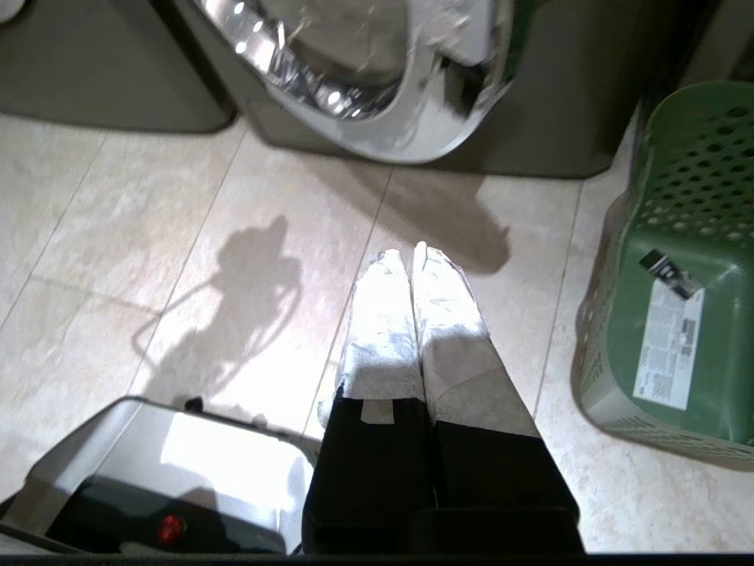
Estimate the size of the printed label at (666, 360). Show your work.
Real size: about 17.0 cm
Endpoints: (659, 403), (678, 295)
Size in the image = sqrt((678 - 659)^2 + (403 - 295)^2) = 110 px
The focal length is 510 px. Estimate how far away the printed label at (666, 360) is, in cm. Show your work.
Distance = focal length * real size / size in the image = 510 * 17.0 / 110 = 78.8 cm
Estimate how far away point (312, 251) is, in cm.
93.3
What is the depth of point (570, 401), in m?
0.751
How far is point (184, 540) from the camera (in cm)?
53.5
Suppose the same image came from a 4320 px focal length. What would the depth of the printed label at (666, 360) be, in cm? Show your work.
Distance = focal length * real size / size in the image = 4320 * 17.0 / 110 = 667.6 cm
